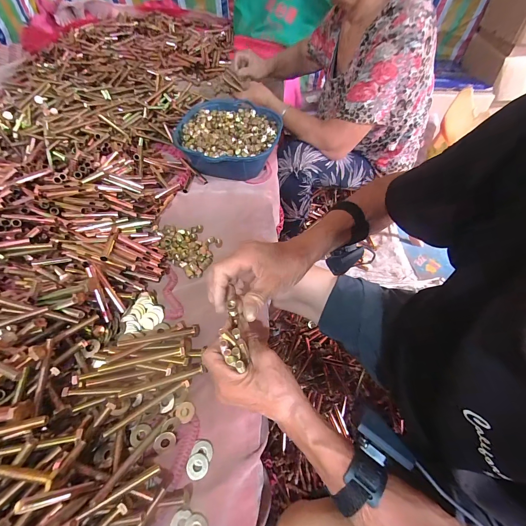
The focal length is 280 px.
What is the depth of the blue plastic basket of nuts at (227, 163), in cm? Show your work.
Edge pixels: (172, 134), (281, 134)
Physical size: about 25.5 cm
Size in the image = 281 - 172 = 109 px
Depth = focal length * physical size / size in the image = 280 * 25.5 / 109 = 65.5 cm
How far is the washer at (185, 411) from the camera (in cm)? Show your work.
Edge pixels: (185, 401), (185, 424)
Physical size: about 2.9 cm
Size in the image = 424 - 401 = 23 px
Depth = focal length * physical size / size in the image = 280 * 2.9 / 23 = 35.3 cm
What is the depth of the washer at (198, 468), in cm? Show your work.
Edge pixels: (197, 452), (197, 480)
Physical size: about 3.3 cm
Size in the image = 480 - 452 = 28 px
Depth = focal length * physical size / size in the image = 280 * 3.3 / 28 = 33.0 cm
